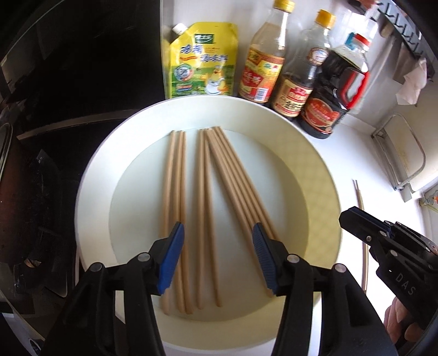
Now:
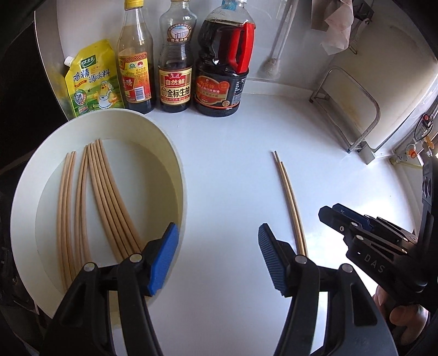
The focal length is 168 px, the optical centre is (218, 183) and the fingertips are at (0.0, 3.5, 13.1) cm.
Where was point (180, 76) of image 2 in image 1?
[304, 94]
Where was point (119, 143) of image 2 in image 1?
[245, 138]
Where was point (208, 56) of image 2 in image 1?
[327, 83]
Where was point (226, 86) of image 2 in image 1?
[336, 116]
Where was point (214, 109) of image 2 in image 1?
[317, 130]
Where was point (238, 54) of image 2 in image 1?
[354, 93]
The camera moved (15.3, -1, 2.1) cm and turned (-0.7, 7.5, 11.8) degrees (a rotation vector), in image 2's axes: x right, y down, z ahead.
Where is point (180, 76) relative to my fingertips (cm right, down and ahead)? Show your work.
In image 1: (304, 94)
Lens distortion: too large to triangulate
Depth ~ 24.3 cm
Right of the camera ~ -6.5 cm
Down from the camera ~ -18.5 cm
Offset = (right, down, depth) - fingertips = (-6.5, -18.5, 24.3) - (0.0, 3.5, 13.1) = (-6.5, -22.0, 11.2) cm
If I closed now, would that point be between the fingertips? no
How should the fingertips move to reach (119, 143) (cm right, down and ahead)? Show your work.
In image 1: (245, 138)
Lens distortion: too large to triangulate
Depth ~ 23.2 cm
Right of the camera ~ -16.1 cm
Down from the camera ~ -6.5 cm
Offset = (right, down, depth) - fingertips = (-16.1, -6.5, 23.2) - (0.0, 3.5, 13.1) = (-16.1, -10.0, 10.1) cm
If I closed now, would that point be between the fingertips? no
